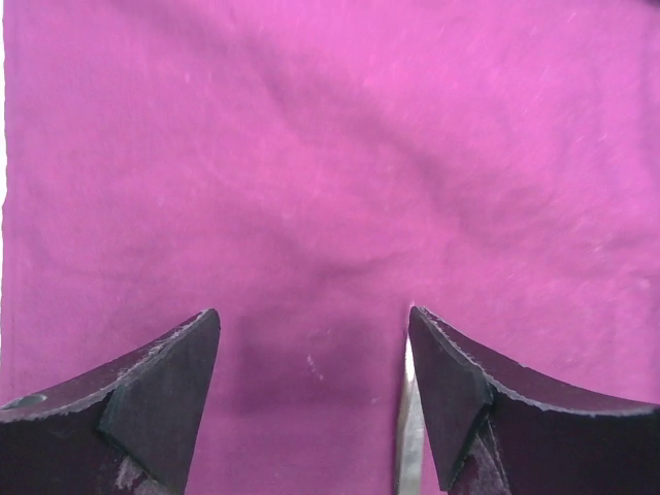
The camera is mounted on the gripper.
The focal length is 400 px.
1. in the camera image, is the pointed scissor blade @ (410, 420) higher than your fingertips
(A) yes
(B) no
(B)
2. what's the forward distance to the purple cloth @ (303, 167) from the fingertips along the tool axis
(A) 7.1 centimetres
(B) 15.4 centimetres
(A)
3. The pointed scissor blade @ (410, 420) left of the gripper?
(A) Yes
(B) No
(B)
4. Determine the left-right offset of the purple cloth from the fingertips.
left 0.6 centimetres
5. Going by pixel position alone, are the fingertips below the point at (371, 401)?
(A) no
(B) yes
(A)
